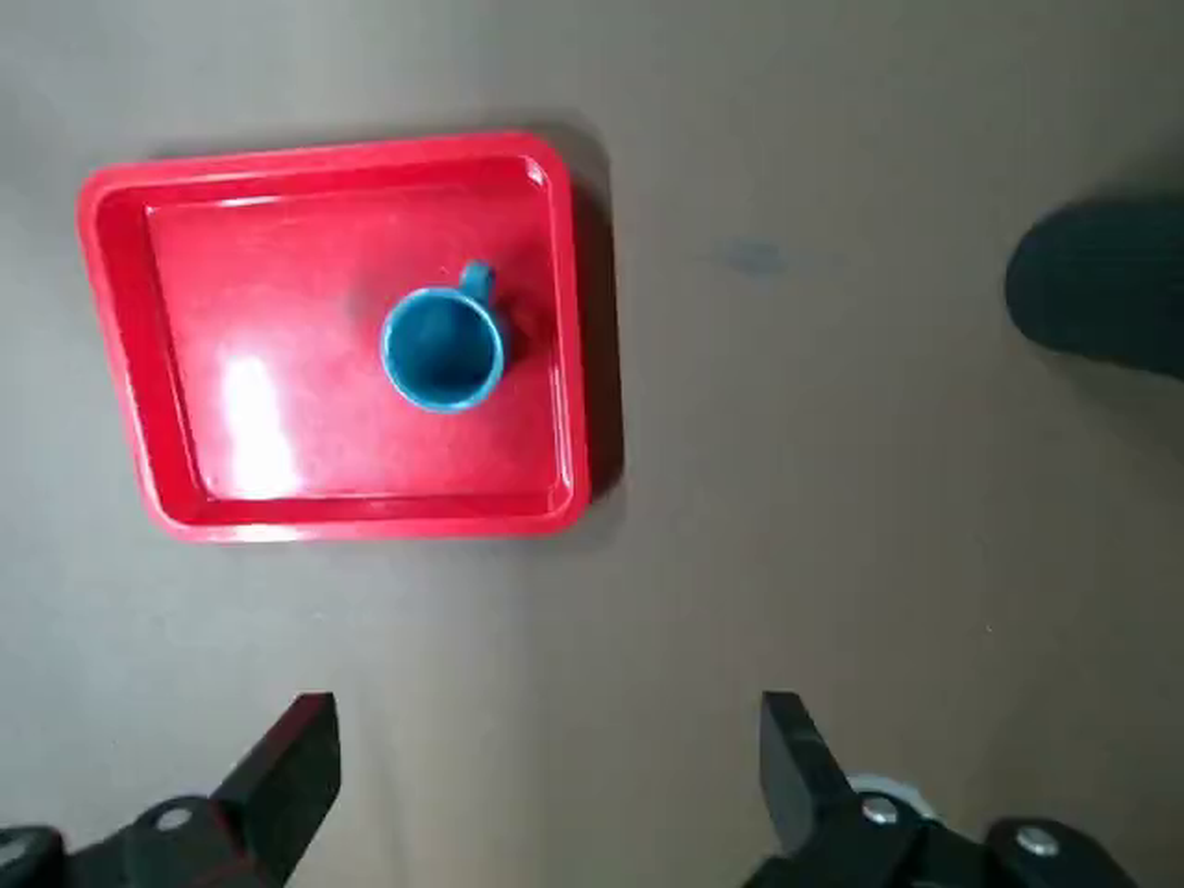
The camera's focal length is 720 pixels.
**Question:** In the actual world, the blue cup at column 441, row 343 is how far from the red tray at column 248, row 272 in centimetres? Number only.
**Answer:** 14.8

**Question:** Let me know the depth of the blue cup at column 441, row 343. I need it in centimetres. Number only.
**Answer:** 49.1

**Question:** Quick one: depth of the red tray at column 248, row 272 in centimetres? Number only.
**Answer:** 50.1

**Question:** Check whether the width of the red tray at column 248, row 272 is under 72 centimeters. Write 1 for yes and 0 for no.
**Answer:** 1

